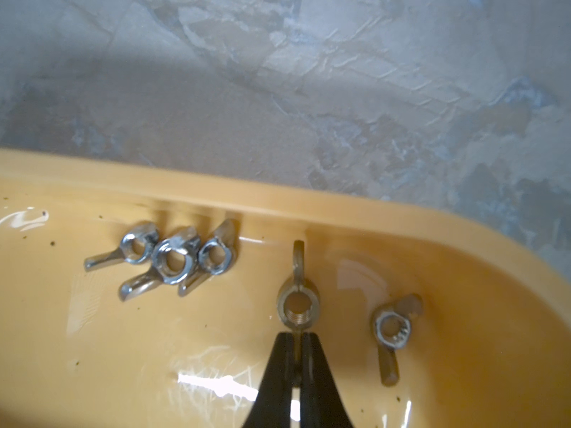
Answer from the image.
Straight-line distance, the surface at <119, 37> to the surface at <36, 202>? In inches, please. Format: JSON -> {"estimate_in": 3.5}
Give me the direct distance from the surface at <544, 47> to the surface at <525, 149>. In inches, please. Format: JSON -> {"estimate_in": 1.8}
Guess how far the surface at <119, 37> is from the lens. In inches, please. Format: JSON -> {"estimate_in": 5.0}
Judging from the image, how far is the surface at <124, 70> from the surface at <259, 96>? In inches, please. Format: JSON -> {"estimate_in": 2.8}
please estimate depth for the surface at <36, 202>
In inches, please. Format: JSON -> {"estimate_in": 5.1}
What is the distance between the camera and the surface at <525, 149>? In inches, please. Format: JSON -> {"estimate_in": 4.1}
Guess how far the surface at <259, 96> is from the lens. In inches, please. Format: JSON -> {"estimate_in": 4.7}
